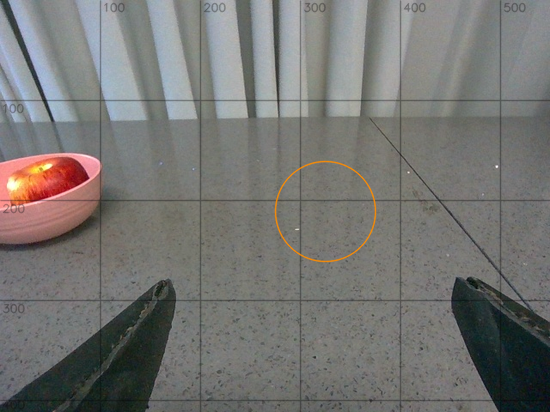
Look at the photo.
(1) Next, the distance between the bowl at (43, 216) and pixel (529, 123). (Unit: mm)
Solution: About 817 mm.
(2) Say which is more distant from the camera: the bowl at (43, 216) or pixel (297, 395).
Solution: The bowl at (43, 216).
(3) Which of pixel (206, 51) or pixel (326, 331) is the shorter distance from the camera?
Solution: Pixel (326, 331).
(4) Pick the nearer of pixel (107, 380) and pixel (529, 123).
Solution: Pixel (107, 380).
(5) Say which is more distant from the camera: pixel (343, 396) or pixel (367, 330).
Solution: Pixel (367, 330).
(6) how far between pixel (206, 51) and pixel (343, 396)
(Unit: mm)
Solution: About 664 mm.
